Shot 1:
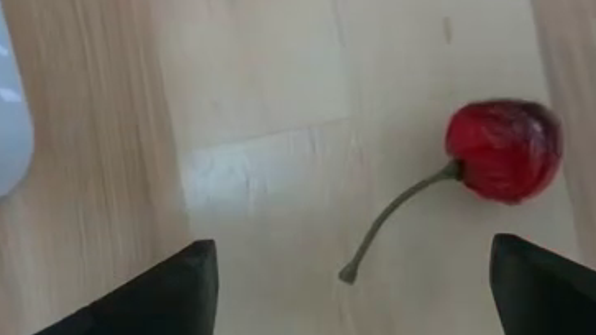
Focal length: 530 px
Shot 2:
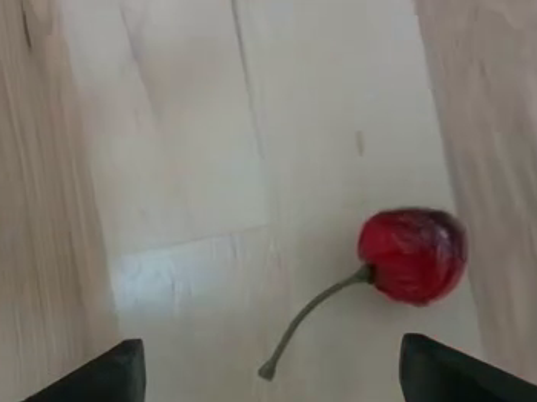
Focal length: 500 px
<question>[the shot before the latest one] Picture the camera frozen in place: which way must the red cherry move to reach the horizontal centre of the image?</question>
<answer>left</answer>
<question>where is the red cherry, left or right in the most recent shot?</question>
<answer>right</answer>
